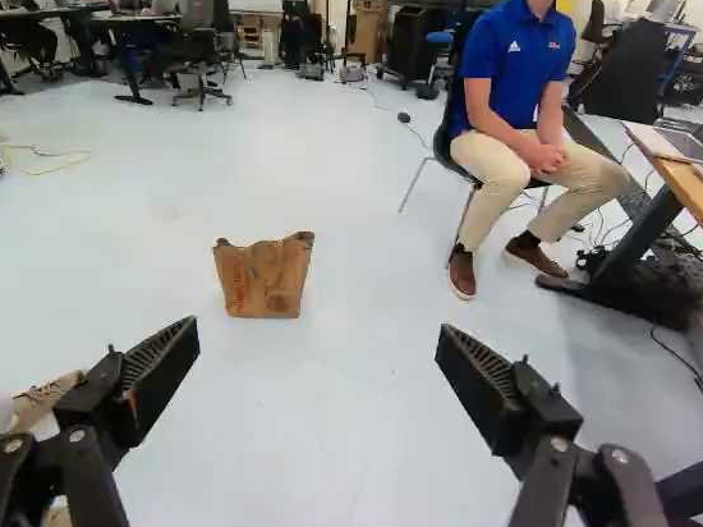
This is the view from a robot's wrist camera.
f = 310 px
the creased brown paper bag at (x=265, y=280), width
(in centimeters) Approx. 30.5 cm.
